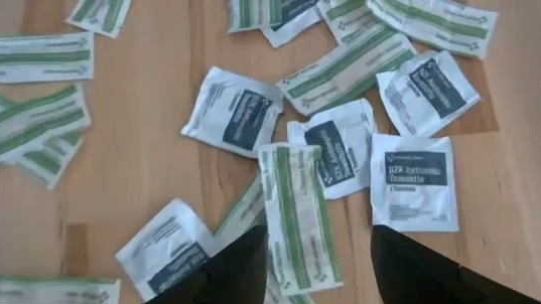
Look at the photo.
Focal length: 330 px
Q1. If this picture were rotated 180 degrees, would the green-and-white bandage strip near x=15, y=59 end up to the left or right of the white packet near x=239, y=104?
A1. right

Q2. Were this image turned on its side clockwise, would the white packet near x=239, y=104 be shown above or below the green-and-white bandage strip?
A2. below

